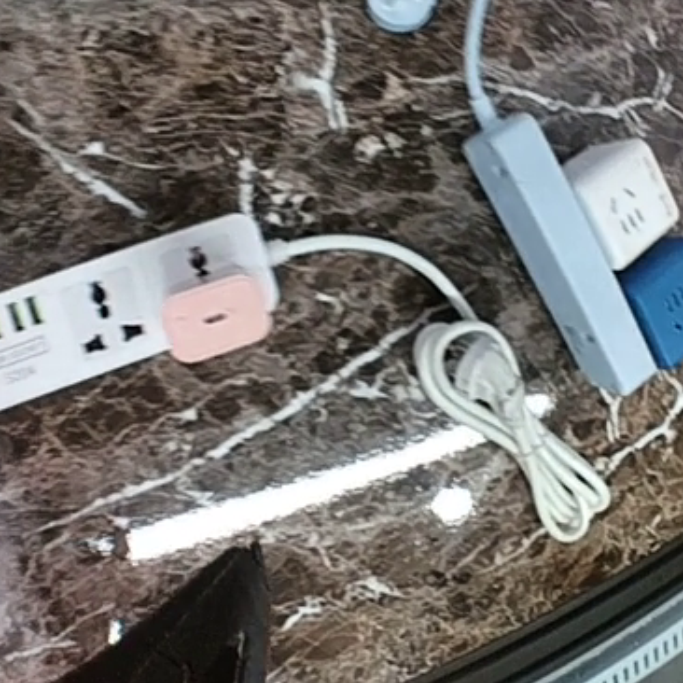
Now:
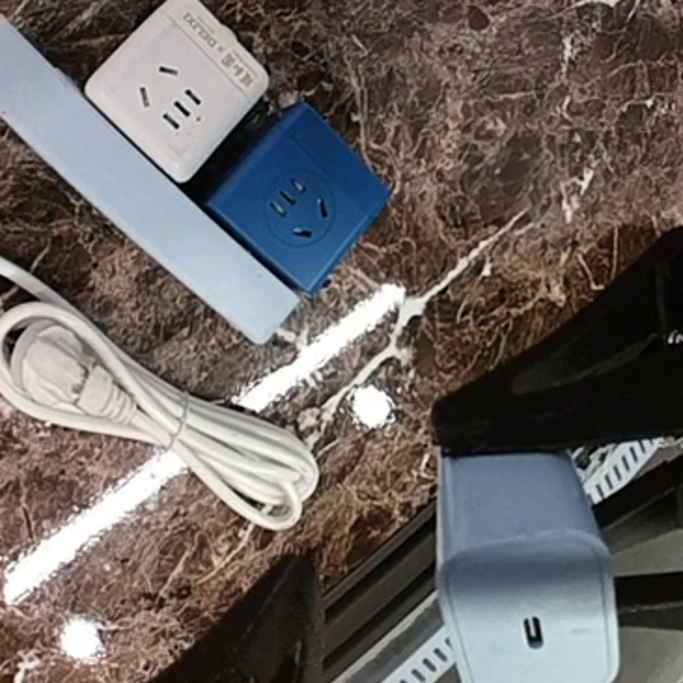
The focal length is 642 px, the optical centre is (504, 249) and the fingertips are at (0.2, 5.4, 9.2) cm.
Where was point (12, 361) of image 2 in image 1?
[464, 358]
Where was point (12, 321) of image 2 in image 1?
[463, 330]
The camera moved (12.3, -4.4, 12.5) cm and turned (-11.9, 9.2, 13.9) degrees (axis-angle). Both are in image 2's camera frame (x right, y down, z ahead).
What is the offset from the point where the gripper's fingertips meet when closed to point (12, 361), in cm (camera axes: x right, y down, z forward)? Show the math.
Match in image 1: (464, 358)
Lens distortion: too large to triangulate
Depth ≈ 19.2 cm
Right of the camera ≈ -18.8 cm
Down from the camera ≈ 4.3 cm
From the fingertips = (right, down, depth) − fingertips = (-18.8, 4.3, 19.2) − (0.2, 5.4, 9.2) = (-19.0, -1.1, 10.0) cm
Would closing now pinch that exact spot? no
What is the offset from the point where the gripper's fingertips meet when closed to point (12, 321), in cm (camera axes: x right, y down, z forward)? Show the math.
Match in image 1: (463, 330)
Lens distortion: too large to triangulate
Depth ≈ 20.0 cm
Right of the camera ≈ -19.4 cm
Down from the camera ≈ 2.9 cm
From the fingertips = (right, down, depth) − fingertips = (-19.4, 2.9, 20.0) − (0.2, 5.4, 9.2) = (-19.6, -2.5, 10.8) cm
Would closing now pinch that exact spot? no
